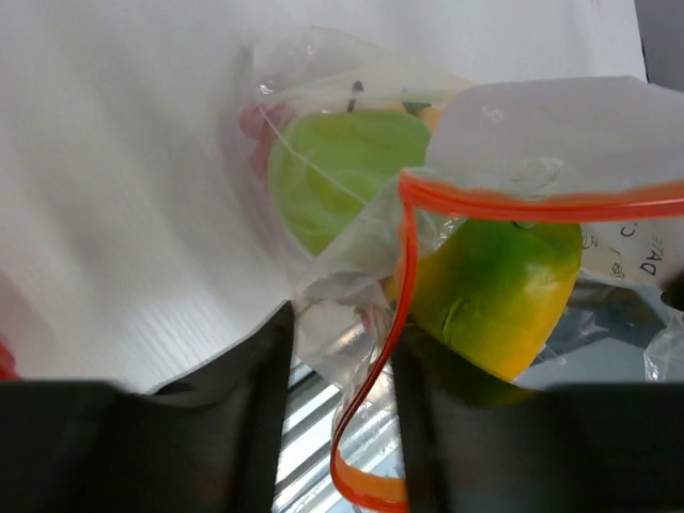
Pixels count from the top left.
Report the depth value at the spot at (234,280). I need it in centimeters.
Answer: 26.4 centimeters.
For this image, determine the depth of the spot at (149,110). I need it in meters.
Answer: It's about 0.229 meters away.
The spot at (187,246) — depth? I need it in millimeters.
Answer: That's 248 millimeters.
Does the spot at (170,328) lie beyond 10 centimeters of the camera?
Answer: Yes.
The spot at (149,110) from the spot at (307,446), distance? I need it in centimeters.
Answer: Around 24.5 centimeters, point to point.
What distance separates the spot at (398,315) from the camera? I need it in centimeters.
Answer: Looks like 11.7 centimeters.
